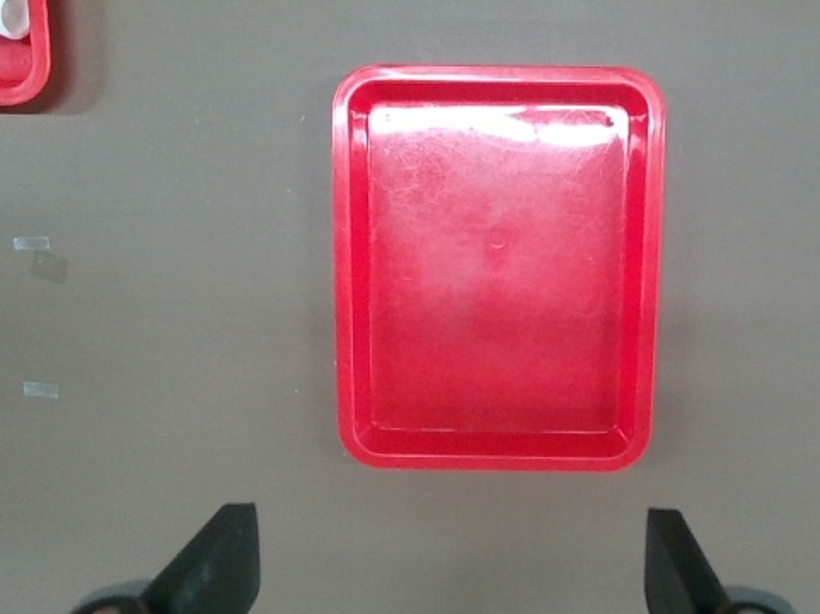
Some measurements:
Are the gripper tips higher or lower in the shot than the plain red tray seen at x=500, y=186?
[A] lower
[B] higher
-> A
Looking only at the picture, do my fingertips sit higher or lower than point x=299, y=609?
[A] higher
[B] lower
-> A
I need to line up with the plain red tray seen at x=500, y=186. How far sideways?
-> Right by 13 mm.
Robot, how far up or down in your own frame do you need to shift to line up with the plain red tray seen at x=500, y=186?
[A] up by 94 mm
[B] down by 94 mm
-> A
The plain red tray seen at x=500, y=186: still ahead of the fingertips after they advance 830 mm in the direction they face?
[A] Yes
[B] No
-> B
